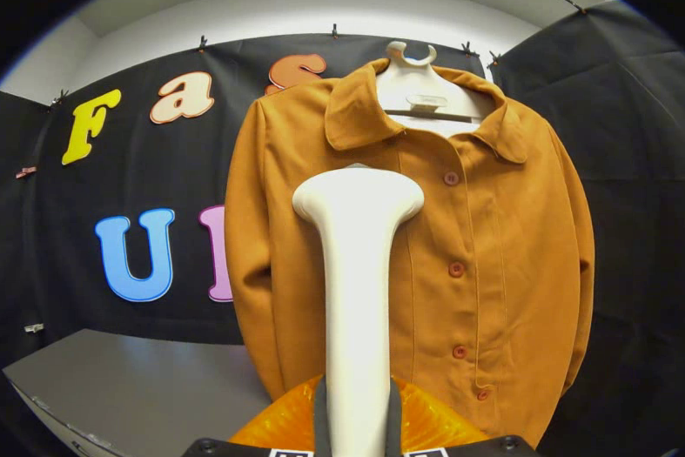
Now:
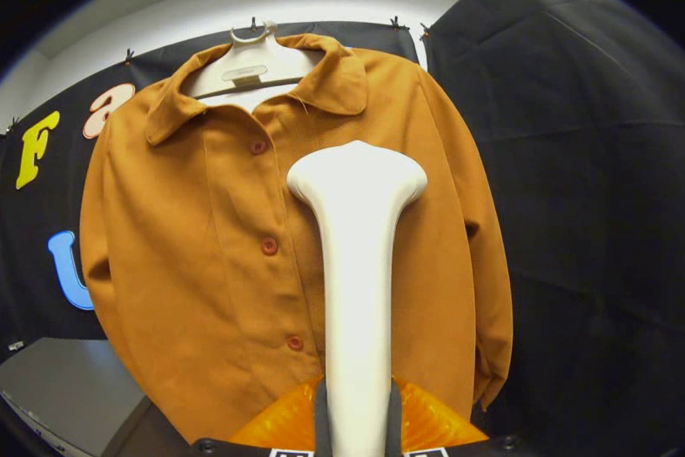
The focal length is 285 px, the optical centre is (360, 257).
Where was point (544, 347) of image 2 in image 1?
[586, 366]
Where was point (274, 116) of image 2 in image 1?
[464, 152]
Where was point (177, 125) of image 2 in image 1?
[375, 138]
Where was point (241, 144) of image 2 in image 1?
[434, 172]
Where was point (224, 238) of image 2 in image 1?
[416, 258]
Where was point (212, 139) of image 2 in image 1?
[409, 162]
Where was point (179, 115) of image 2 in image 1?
[383, 128]
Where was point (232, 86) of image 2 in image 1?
[408, 109]
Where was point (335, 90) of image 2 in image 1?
[507, 138]
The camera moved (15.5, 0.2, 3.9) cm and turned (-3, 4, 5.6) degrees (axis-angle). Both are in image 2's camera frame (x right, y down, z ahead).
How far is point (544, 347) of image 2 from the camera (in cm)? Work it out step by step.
Same point in image 1: (586, 366)
Lens distortion: too large to triangulate
Depth by eye ≈ 52.5 cm
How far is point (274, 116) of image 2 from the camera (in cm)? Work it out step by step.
Same point in image 1: (464, 152)
Lens distortion: too large to triangulate
Depth by eye ≈ 22.3 cm
